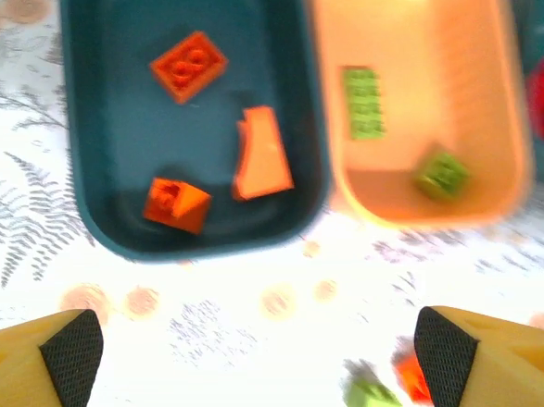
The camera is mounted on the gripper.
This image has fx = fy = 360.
(1) To crop the small reddish-orange plastic brick near column 190, row 67 out of this picture while leaving the green brick near column 368, row 398 in, which edge, right or left, should the crop come from?
Solution: Left.
(2) If you numbered the green brick near column 368, row 398 and the small reddish-orange plastic brick near column 190, row 67 from left to right, which would get number 1: the green brick near column 368, row 398 or the small reddish-orange plastic brick near column 190, row 67?
Solution: The small reddish-orange plastic brick.
